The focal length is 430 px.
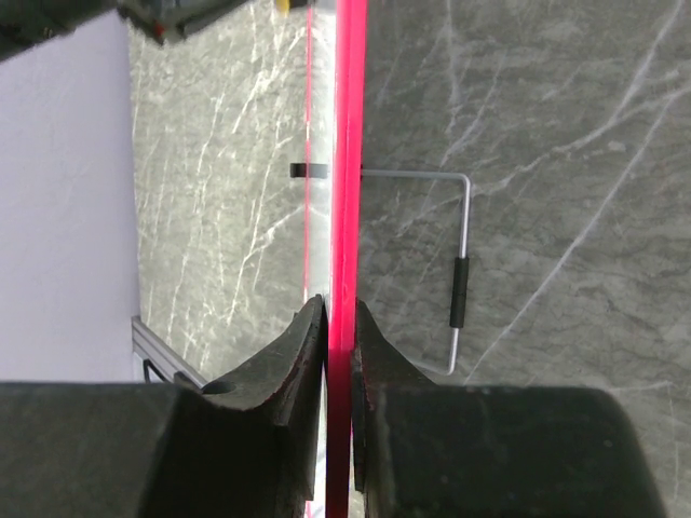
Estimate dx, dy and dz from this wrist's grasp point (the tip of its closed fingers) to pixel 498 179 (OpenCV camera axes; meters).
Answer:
(0.101, -0.070, 0.133)

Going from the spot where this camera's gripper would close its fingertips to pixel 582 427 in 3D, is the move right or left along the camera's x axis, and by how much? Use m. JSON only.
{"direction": "right", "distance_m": 0.023}

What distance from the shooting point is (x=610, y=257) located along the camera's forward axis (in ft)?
0.796

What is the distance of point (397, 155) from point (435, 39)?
0.282ft

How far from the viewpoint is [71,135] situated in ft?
2.167

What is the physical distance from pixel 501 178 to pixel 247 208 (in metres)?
0.305

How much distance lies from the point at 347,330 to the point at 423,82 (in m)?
0.258

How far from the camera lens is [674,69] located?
0.694 ft

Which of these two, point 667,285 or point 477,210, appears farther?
point 477,210

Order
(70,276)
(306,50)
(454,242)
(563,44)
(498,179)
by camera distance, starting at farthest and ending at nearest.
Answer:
(70,276), (306,50), (454,242), (498,179), (563,44)

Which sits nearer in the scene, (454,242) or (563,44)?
(563,44)

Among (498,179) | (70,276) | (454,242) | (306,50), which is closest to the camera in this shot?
(498,179)

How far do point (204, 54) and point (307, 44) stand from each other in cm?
19.1

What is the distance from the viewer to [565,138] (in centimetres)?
25.0

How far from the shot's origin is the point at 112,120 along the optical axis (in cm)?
69.3

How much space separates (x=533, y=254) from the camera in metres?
0.272

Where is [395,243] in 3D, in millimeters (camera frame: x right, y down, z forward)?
(34, -11, 349)

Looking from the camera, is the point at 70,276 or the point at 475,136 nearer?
the point at 475,136

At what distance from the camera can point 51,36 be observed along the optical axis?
23.0 cm

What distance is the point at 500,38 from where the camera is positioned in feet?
0.879

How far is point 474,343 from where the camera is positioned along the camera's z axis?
312mm

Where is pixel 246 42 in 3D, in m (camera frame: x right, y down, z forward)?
(-0.115, -0.228, 0.448)

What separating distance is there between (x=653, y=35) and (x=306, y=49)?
27.6cm

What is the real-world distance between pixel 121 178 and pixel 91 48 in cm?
20.4

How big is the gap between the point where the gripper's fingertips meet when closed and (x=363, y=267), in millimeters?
230

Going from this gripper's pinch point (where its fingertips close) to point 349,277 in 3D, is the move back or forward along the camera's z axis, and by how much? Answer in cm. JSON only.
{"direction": "back", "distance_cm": 5.0}

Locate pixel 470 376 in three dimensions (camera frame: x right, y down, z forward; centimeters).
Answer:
(8.7, 9.0, 31.8)
